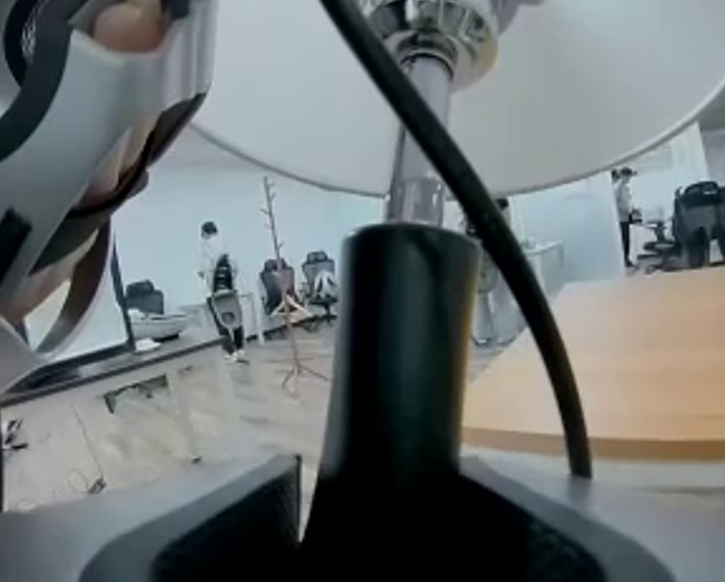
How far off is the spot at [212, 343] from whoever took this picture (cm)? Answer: 146.5 cm
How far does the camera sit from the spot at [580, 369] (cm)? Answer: 53.1 cm
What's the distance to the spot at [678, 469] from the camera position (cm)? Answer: 30.0 cm
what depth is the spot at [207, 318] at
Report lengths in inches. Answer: 182.5 in
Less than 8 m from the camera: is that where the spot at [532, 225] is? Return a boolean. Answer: true
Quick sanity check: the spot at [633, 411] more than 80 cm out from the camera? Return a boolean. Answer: false
